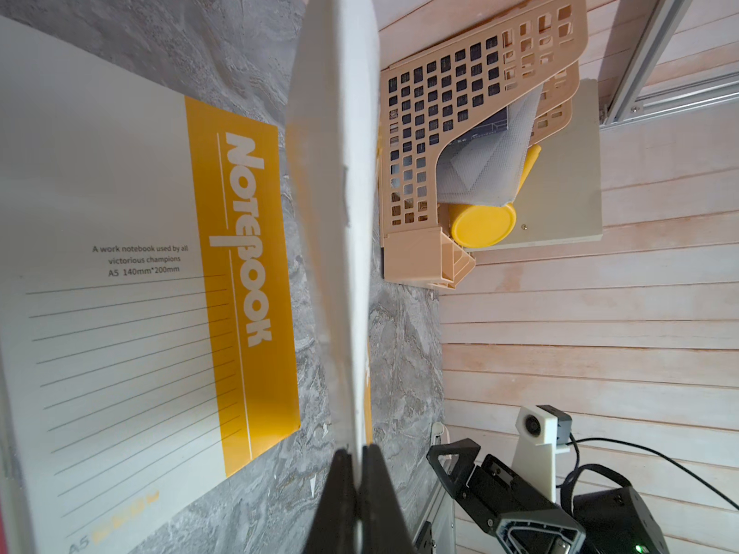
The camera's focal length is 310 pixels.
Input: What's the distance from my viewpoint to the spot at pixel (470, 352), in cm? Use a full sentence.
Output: The estimated depth of the spot at pixel (470, 352) from the camera is 78.4 cm.
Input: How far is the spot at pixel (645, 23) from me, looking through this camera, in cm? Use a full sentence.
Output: The spot at pixel (645, 23) lies at roughly 47.0 cm from the camera.
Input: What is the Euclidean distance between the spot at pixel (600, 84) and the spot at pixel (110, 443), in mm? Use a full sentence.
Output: The real-world distance between the spot at pixel (600, 84) and the spot at pixel (110, 443) is approximately 812 mm.
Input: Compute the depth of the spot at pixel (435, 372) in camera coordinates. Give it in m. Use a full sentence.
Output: From where the picture was taken, the spot at pixel (435, 372) is about 0.714 m away.
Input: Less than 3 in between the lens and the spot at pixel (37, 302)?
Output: no
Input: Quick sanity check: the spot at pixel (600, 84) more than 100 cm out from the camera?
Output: no
